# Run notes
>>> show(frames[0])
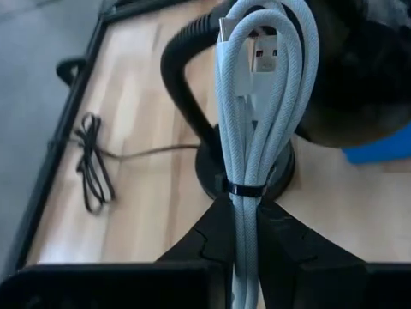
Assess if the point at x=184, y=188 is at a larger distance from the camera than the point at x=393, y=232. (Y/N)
Y
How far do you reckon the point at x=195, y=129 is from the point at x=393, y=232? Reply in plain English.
The vector from the point at x=195, y=129 to the point at x=393, y=232 has a length of 9.2 inches.
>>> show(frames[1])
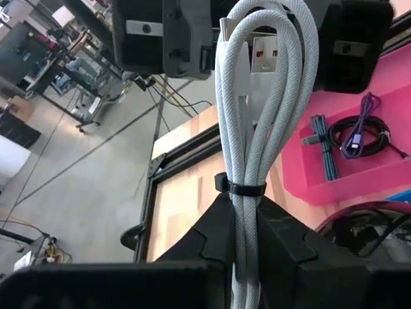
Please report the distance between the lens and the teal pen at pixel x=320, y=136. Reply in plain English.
In camera coordinates, the teal pen at pixel x=320, y=136 has a depth of 17.4 inches.
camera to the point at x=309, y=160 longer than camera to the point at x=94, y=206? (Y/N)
N
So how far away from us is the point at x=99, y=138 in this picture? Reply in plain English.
In this image, the depth of the point at x=99, y=138 is roughly 152.0 inches.
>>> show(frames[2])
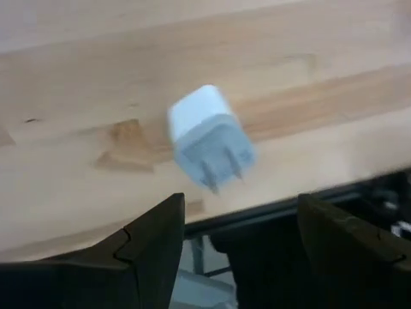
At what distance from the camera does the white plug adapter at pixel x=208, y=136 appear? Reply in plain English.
The white plug adapter at pixel x=208, y=136 has a depth from the camera of 4.7 inches.
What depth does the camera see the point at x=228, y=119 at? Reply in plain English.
From the lens, the point at x=228, y=119 is about 4.7 inches away.
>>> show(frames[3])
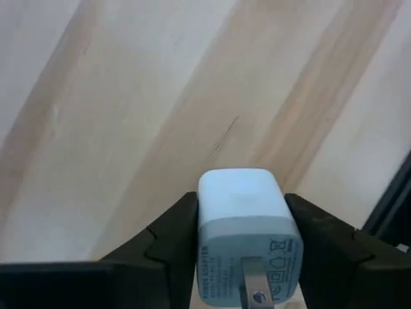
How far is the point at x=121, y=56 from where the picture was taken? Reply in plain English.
The camera's distance to the point at x=121, y=56 comes out to 4.0 inches.
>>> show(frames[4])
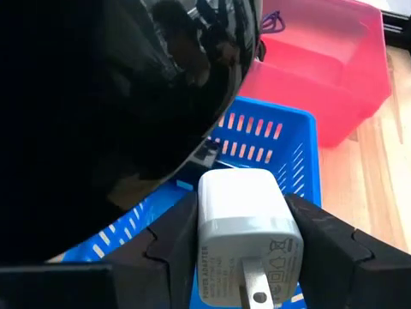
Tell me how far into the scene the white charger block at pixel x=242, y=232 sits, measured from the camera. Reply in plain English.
From where the picture was taken, the white charger block at pixel x=242, y=232 is about 2.9 inches away.
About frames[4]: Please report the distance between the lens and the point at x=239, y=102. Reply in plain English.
The range from the camera to the point at x=239, y=102 is 7.5 inches.
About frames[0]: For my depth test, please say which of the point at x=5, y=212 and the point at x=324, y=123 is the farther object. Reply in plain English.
Comparing the point at x=5, y=212 with the point at x=324, y=123, the object at greater depth is the point at x=5, y=212.
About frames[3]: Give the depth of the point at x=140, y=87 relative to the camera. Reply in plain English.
The range from the camera to the point at x=140, y=87 is 4.2 inches.
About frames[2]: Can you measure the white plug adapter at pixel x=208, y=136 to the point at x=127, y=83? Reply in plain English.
From the white plug adapter at pixel x=208, y=136 to the point at x=127, y=83 it is 2.0 inches.
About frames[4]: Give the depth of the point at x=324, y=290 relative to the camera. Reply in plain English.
The depth of the point at x=324, y=290 is 3.0 inches.
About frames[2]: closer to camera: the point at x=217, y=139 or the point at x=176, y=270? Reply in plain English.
Checking the point at x=217, y=139 against the point at x=176, y=270, the one with less depth is the point at x=176, y=270.
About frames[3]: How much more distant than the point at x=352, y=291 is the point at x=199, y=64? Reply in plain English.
The point at x=199, y=64 is farther from the camera than the point at x=352, y=291 by 1.9 inches.
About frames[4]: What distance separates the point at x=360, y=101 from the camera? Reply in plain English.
The point at x=360, y=101 appears at a camera distance of 7.9 inches.
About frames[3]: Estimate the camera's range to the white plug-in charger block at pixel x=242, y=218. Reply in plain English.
The photo places the white plug-in charger block at pixel x=242, y=218 at a depth of 3.1 inches.
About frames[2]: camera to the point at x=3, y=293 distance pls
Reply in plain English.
The point at x=3, y=293 appears at a camera distance of 1.4 inches.
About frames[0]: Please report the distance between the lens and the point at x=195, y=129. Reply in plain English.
The camera's distance to the point at x=195, y=129 comes out to 12.5 inches.
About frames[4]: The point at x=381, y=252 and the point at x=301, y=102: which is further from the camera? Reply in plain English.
Comparing the point at x=301, y=102 and the point at x=381, y=252, the more distant object is the point at x=301, y=102.
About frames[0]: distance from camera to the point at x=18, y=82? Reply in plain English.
The point at x=18, y=82 sits 97.1 inches from the camera.
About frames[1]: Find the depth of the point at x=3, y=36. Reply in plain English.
The point at x=3, y=36 is at a depth of 135.4 inches.
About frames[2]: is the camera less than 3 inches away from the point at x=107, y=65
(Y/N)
N
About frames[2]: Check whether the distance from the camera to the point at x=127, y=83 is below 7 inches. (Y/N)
Y
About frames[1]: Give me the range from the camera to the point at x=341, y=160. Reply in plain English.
The depth of the point at x=341, y=160 is 16.4 inches.
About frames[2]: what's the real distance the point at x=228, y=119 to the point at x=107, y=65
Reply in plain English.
The segment joining the point at x=228, y=119 and the point at x=107, y=65 has a length of 2.4 inches.
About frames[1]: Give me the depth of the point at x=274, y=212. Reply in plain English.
Measured from the camera, the point at x=274, y=212 is 3.4 inches away.
